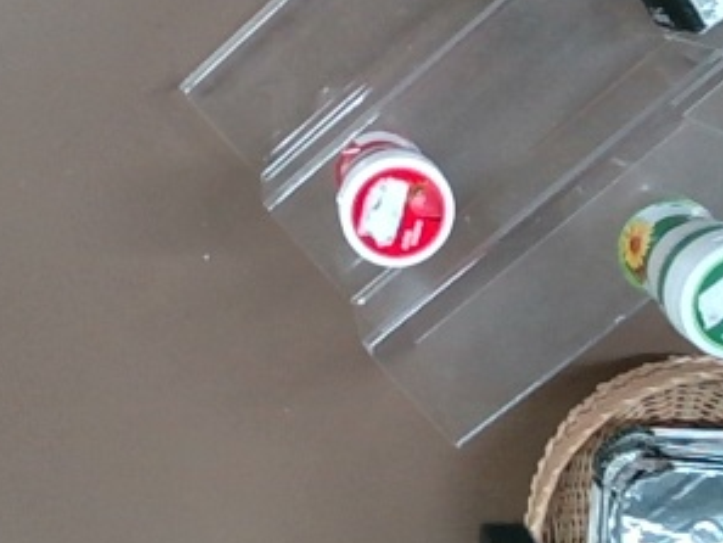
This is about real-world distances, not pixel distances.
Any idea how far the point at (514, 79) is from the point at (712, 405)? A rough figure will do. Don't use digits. Twenty-five centimetres.
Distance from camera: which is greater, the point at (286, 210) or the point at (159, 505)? The point at (159, 505).
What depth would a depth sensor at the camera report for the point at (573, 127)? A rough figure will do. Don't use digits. Sixty-two centimetres.
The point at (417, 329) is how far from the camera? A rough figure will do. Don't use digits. Sixty-one centimetres.
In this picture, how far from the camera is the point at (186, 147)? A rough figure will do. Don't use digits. Sixty centimetres.
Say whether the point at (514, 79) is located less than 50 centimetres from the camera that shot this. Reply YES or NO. NO.
